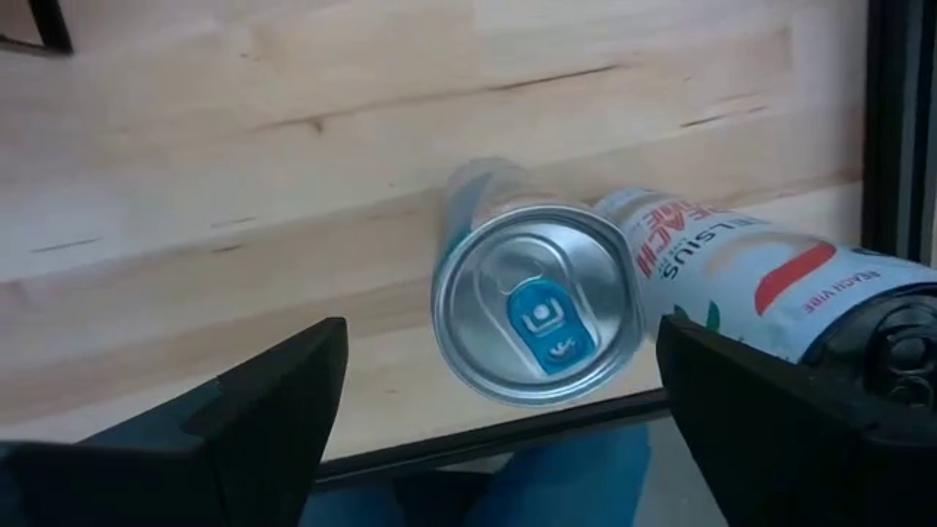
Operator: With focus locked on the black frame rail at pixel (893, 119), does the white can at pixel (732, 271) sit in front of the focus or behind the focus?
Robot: In front of the focus
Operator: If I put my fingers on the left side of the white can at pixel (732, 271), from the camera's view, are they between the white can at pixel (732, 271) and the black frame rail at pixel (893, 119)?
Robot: No
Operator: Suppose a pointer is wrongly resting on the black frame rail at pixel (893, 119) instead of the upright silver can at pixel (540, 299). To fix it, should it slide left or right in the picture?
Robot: Left
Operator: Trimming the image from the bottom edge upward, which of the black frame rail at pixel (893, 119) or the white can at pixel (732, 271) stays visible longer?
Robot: The black frame rail
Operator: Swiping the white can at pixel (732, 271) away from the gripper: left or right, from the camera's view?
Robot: Right
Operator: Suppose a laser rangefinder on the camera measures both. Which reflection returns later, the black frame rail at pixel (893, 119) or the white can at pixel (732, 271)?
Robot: The black frame rail
